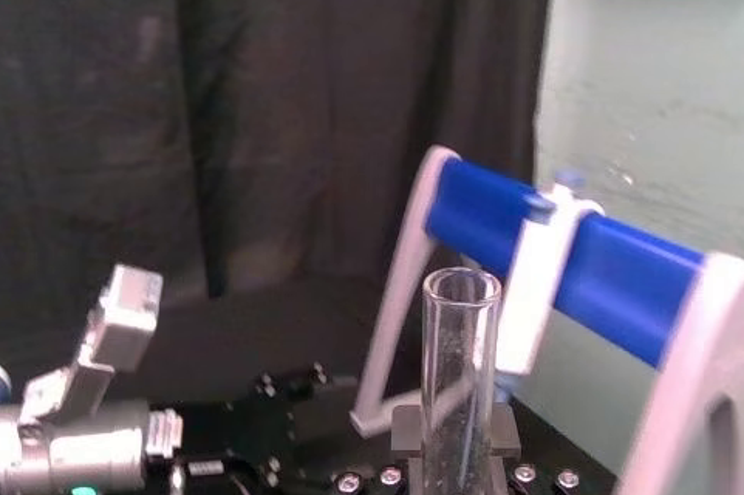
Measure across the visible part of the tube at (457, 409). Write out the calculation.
True size ~ 1.5 cm
Edges: (421, 409), (489, 410)
Apparent size = sqrt((489 - 421)**2 + (410 - 409)**2) = 68 px
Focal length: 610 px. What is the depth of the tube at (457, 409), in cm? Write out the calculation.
Distance = focal length * true size / apparent size = 610 * 1.5 / 68 = 13.5 cm
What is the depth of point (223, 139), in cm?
77.3
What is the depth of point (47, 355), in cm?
70.1
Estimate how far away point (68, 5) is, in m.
0.630
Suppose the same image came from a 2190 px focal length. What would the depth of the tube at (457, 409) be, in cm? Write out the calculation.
Distance = focal length * true size / apparent size = 2190 * 1.5 / 68 = 48.3 cm
